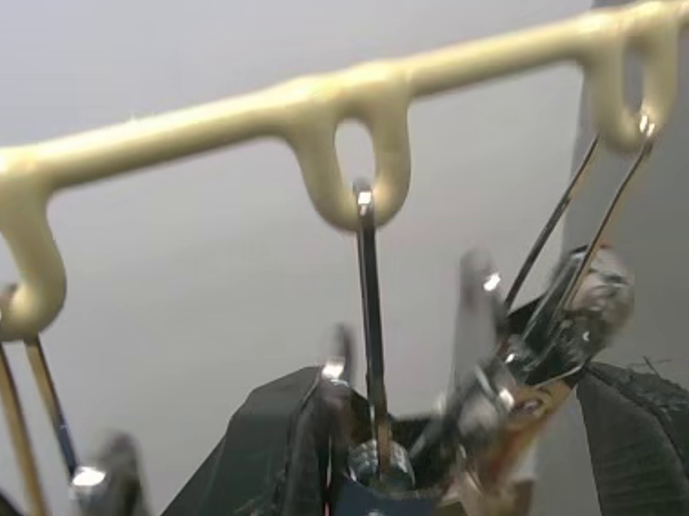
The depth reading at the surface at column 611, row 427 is 8.7 centimetres.
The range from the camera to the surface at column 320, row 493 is 8.6 centimetres.
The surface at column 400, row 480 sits 10.5 centimetres from the camera.
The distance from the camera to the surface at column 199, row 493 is 7.2 centimetres.
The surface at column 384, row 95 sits 10.1 centimetres from the camera.
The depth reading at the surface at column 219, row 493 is 7.1 centimetres.
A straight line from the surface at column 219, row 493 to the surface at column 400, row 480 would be 4.1 centimetres long.
